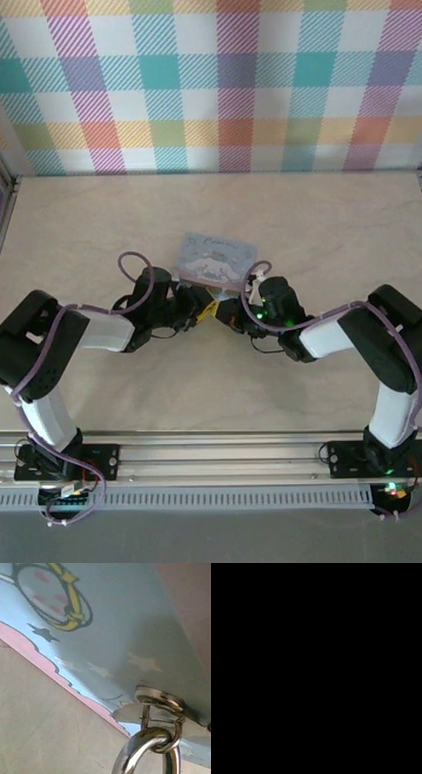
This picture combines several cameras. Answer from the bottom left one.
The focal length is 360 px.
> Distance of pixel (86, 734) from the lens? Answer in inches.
5.1 inches
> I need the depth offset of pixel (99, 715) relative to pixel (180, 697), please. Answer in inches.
2.1 inches
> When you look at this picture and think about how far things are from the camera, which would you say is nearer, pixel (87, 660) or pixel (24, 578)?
Pixel (24, 578)
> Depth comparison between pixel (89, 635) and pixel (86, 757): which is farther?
Pixel (86, 757)
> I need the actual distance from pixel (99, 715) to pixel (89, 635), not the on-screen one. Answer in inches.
2.6 inches
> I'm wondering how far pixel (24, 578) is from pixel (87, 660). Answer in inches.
1.1 inches
